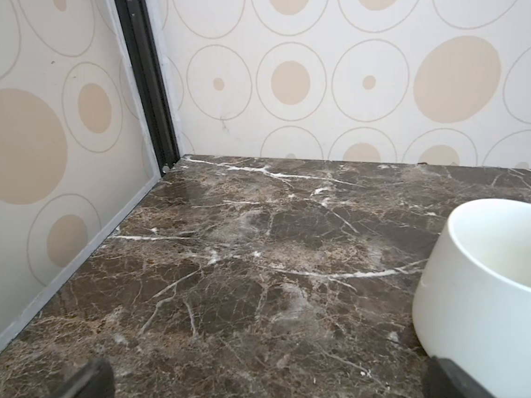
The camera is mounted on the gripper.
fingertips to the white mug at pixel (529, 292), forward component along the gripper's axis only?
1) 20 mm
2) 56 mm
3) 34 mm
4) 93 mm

2

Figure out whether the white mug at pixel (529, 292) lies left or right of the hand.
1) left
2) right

2

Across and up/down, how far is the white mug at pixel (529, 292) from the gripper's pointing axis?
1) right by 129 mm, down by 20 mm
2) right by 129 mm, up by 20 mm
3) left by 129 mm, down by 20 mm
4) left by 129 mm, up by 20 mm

1

